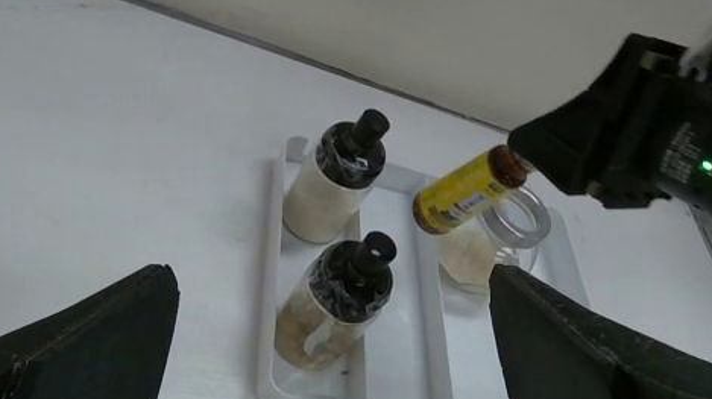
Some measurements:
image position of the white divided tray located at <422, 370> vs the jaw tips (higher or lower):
lower
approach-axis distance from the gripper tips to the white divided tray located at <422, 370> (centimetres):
14
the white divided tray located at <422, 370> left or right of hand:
right
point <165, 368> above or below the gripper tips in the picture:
below
